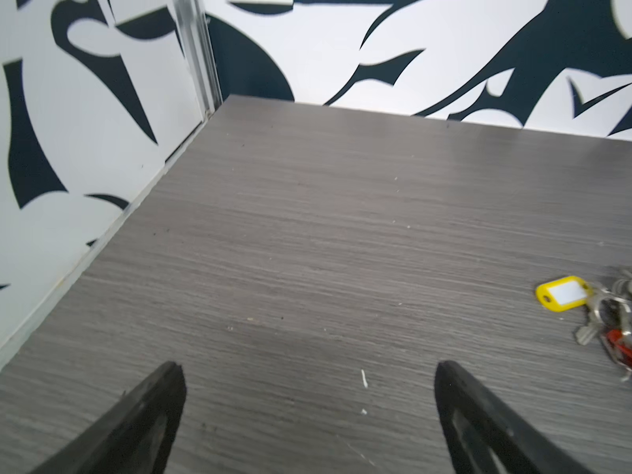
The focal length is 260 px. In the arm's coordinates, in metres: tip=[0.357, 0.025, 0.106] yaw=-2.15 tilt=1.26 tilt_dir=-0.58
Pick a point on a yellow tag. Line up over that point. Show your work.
Yellow tag: at (561, 295)
Going straight down, the gripper lands at: (301, 434)
Gap right in the picture ≈ 0.215 m
Gap up in the picture ≈ 0.086 m
Picture right, in the arm's axes = (cos(yaw), sin(yaw)) = (cos(-2.15), sin(-2.15)) = (-0.547, -0.837)
Picture up, in the arm's axes = (-sin(yaw), cos(yaw)) = (0.837, -0.547)
Move = gap right · picture right + gap up · picture up = 0.215 · (-0.547, -0.837) + 0.086 · (0.837, -0.547) = (-0.046, -0.227) m
Goal = tip + move = (0.357, 0.025) + (-0.046, -0.227) = (0.311, -0.202) m
Length of the move = √((-0.046)² + (-0.227)²) = 0.232 m
Lined up before the move (within 0.02 m)? 0.232 ≥ 0.02, so no
